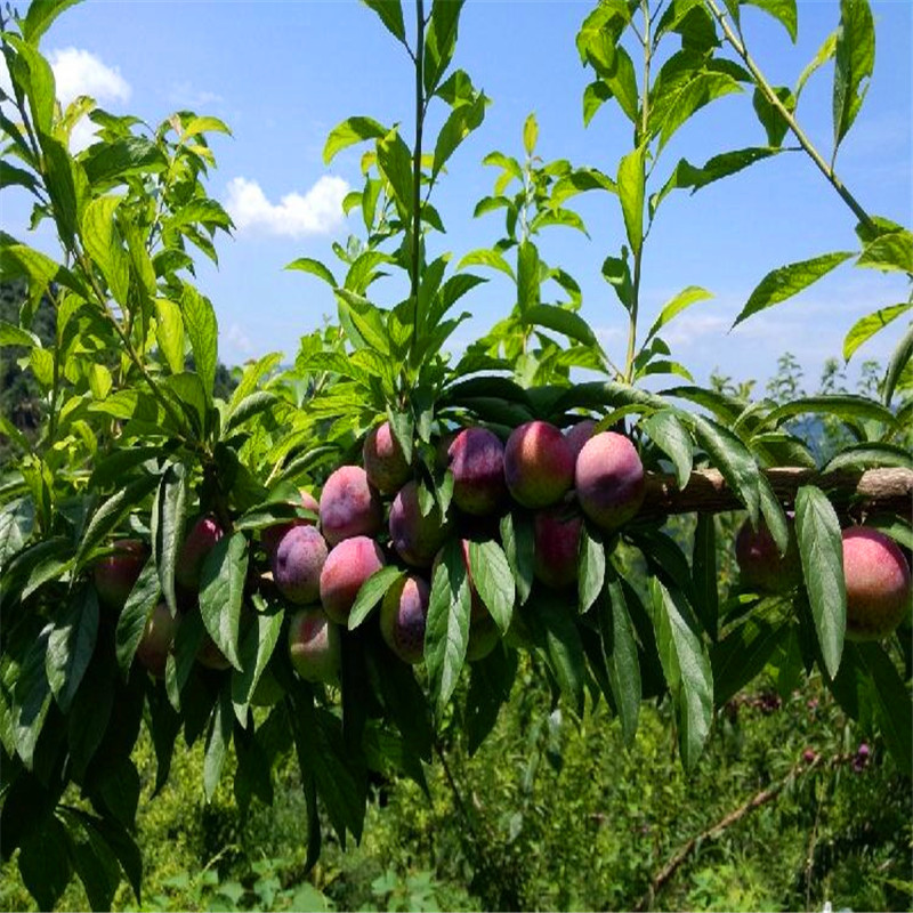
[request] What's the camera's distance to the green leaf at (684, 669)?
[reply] 74.7 cm
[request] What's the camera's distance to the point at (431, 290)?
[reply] 82.1 cm
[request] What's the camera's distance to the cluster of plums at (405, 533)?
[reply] 79.9 cm
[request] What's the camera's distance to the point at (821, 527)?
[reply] 72.8 cm
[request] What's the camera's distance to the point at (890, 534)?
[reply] 75.8 cm
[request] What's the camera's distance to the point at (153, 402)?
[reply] 82.2 cm
